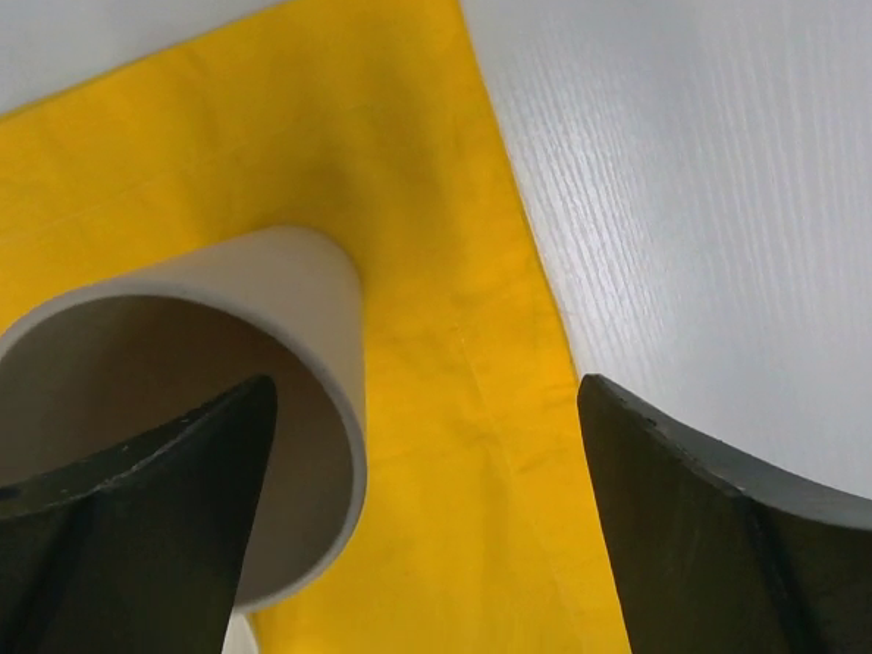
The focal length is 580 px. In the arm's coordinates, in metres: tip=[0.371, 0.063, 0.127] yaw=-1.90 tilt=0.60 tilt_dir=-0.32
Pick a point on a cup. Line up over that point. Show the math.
Cup: pixel (191, 346)
Spot straight below the gripper: (430, 287)
Offset right in the picture ~ -0.086 m
Offset up in the picture ~ -0.011 m
Picture right, in the arm's axes = (cos(yaw), sin(yaw)) = (cos(-1.90), sin(-1.90)) = (-0.323, -0.946)
Picture up, in the arm's axes = (-sin(yaw), cos(yaw)) = (0.946, -0.323)
Move = offset right * picture right + offset up * picture up = -0.086 * (-0.323, -0.946) + (-0.011) * (0.946, -0.323) = (0.017, 0.085) m
New position = tip + move = (0.371, 0.063) + (0.017, 0.085) = (0.388, 0.148) m
Length of the move = sqrt(0.017**2 + 0.085**2) = 0.087 m
Lined up before the move (within 0.02 m)? 0.087 >= 0.02, so no
